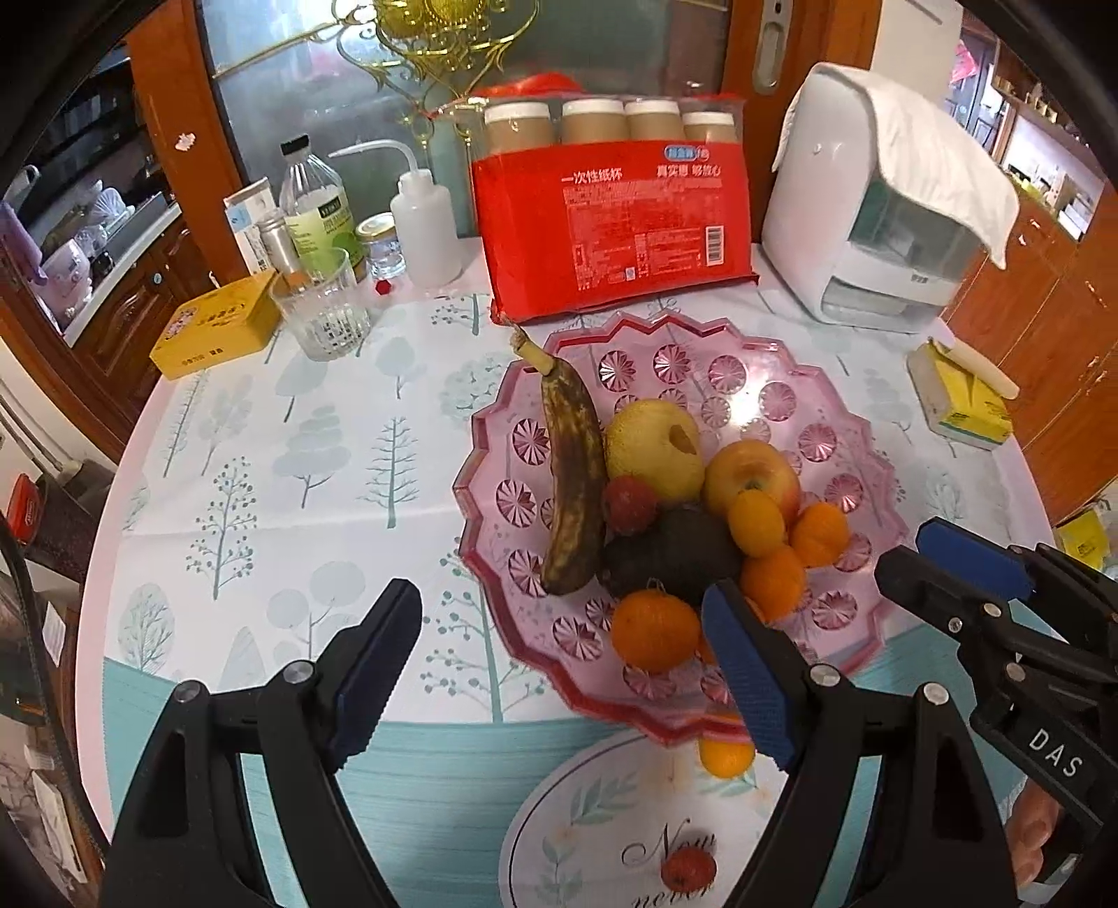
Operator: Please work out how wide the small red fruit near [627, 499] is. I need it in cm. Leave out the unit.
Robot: 2.9
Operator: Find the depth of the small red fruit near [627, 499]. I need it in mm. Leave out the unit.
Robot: 221
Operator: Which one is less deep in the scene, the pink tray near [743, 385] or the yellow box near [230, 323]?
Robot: pink tray
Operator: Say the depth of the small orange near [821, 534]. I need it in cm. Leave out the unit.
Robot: 21.8
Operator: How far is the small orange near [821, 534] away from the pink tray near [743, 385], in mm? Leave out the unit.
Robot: 131
